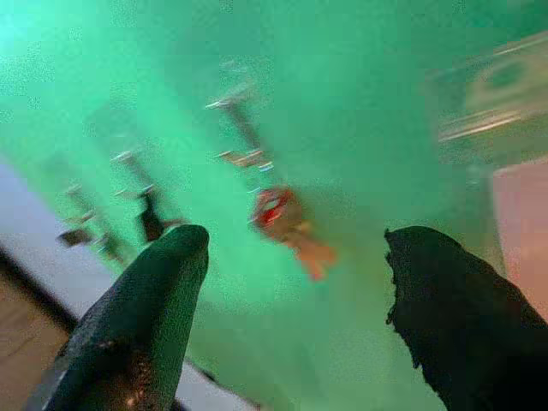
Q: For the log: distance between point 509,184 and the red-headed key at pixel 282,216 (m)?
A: Somewhere around 0.08 metres.
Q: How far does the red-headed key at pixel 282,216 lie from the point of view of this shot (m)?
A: It's roughly 0.14 metres from the lens.
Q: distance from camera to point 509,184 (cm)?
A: That's 9 centimetres.
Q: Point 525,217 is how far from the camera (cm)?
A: Depth: 9 centimetres.
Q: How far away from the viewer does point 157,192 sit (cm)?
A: Close to 20 centimetres.
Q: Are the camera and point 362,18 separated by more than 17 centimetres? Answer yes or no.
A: No.
